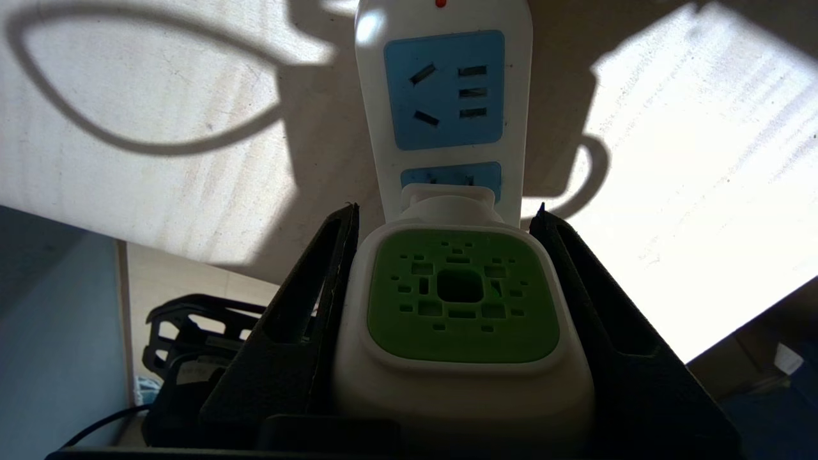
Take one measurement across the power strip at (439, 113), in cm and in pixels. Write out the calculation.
Real size ~ 4.9 cm
Edge pixels: (366, 113), (527, 113)
Size in pixels = 527 - 366 = 161 px
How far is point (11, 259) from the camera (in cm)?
88.5
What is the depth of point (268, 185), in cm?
17.9
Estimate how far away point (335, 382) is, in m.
0.08
